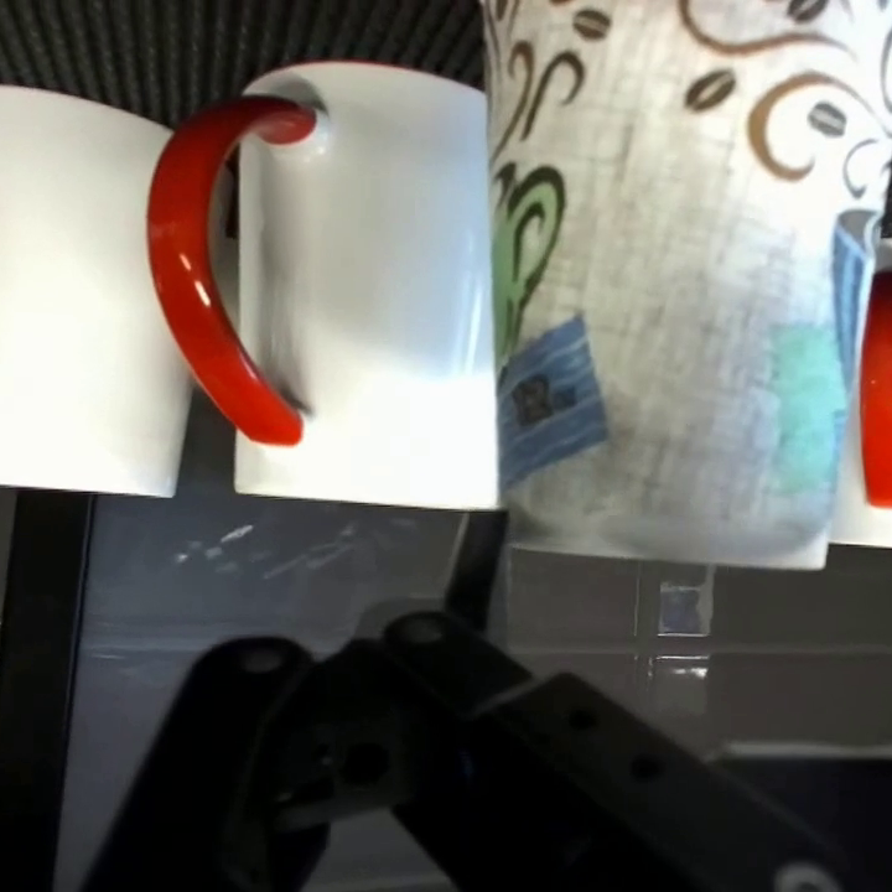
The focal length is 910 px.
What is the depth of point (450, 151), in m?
0.229
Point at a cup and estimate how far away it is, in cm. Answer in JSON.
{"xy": [686, 285], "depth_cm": 13.8}
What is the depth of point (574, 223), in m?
0.143
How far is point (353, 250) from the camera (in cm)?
22.7
